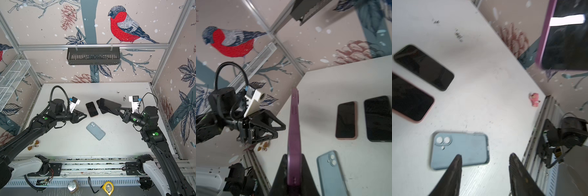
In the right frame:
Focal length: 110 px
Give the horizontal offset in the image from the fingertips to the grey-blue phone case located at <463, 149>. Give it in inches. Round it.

2in left

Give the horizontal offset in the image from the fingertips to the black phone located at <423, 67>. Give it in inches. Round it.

7in left

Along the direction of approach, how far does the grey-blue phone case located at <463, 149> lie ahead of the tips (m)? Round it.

around 0.14m

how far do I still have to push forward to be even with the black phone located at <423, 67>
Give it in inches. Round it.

around 10in

